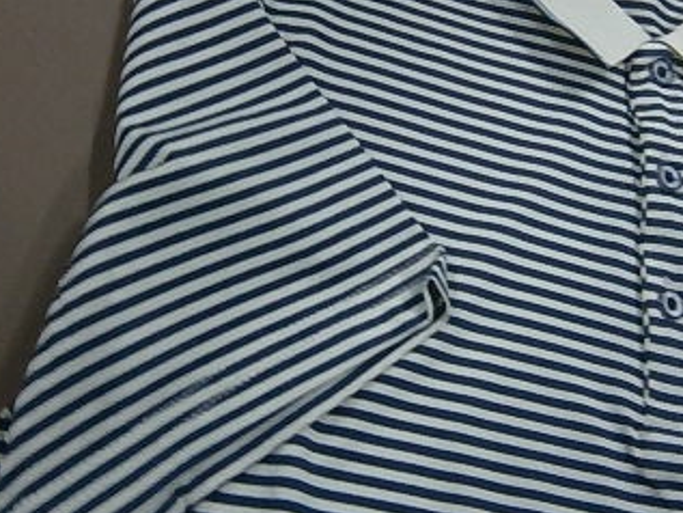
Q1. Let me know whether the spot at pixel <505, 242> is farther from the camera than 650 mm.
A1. No.

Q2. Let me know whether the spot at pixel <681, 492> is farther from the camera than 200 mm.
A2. Yes.

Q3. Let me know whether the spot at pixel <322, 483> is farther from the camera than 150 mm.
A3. Yes.

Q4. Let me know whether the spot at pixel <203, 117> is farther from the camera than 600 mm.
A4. No.

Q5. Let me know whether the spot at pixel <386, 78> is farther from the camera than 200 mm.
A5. Yes.

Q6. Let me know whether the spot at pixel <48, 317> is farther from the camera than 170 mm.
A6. Yes.

